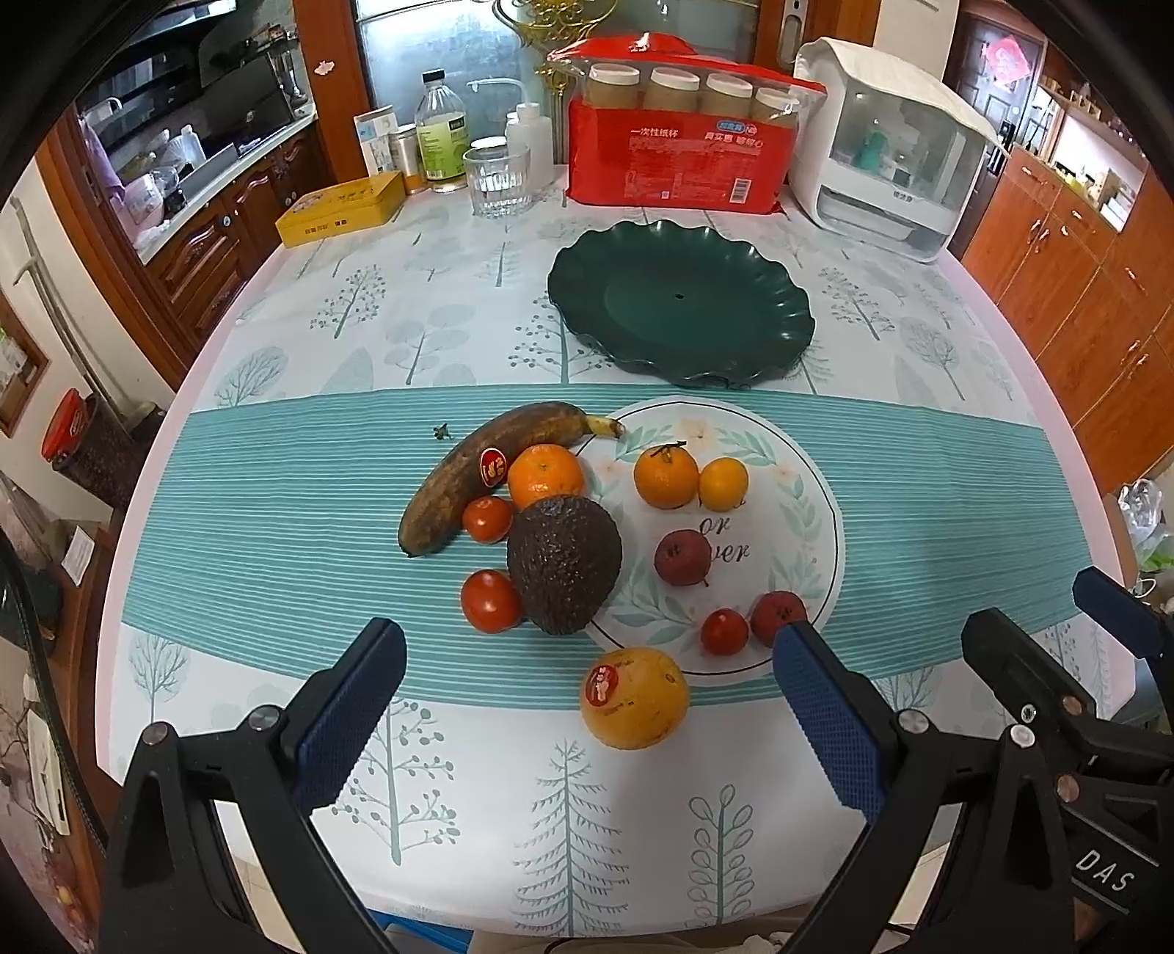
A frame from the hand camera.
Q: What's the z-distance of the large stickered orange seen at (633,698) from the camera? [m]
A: The distance between the lens and the large stickered orange seen at (633,698) is 0.183 m.
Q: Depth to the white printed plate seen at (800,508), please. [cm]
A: The camera is separated from the white printed plate seen at (800,508) by 28.8 cm.
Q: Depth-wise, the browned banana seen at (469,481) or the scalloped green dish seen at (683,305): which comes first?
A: When the browned banana seen at (469,481) and the scalloped green dish seen at (683,305) are compared by distance to the camera, the closer is the browned banana.
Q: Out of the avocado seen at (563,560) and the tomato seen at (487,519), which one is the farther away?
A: For the avocado seen at (563,560) versus the tomato seen at (487,519), the deeper object is the tomato.
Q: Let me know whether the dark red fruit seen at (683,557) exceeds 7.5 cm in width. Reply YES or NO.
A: NO.
